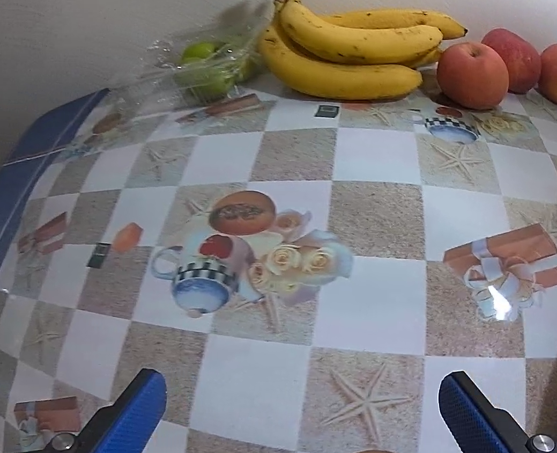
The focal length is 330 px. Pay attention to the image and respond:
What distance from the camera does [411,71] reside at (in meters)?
0.270

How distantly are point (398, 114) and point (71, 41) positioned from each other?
537 millimetres

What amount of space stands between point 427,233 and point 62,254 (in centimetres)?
31.4

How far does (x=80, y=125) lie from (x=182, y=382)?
42.8 centimetres

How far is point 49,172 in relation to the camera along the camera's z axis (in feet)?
1.170

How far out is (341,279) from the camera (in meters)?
0.197

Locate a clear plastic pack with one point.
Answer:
(203, 64)

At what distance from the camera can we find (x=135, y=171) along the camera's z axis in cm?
30.3

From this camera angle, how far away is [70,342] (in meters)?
0.213

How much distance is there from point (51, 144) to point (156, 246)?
0.358 m

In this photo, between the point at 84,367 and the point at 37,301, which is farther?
the point at 37,301

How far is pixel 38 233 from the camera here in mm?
300

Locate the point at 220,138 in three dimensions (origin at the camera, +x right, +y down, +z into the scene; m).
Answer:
(-0.055, -0.083, 0.299)

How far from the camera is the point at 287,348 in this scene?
0.589 ft

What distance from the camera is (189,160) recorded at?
29.1 centimetres

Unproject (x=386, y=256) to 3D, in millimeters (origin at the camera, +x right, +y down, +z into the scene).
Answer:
(68, 18, 199)

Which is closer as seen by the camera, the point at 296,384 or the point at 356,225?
the point at 296,384

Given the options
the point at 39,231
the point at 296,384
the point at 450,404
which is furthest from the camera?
the point at 39,231
